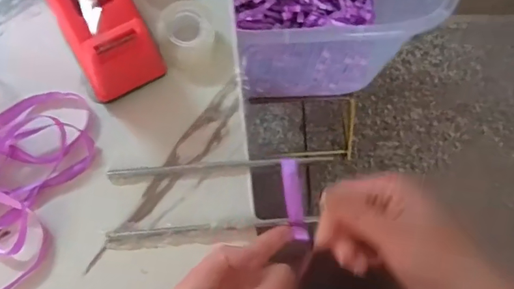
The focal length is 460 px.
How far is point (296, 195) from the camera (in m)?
0.357
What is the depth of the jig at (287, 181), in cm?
36.1
